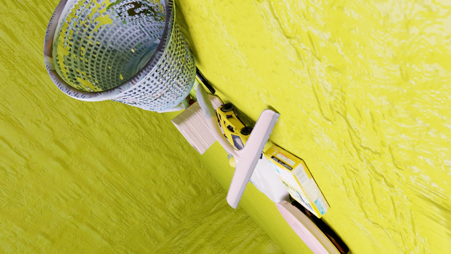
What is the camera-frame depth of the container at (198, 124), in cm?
74.9
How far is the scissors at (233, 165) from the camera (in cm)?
116.8
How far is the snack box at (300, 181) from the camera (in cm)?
60.6
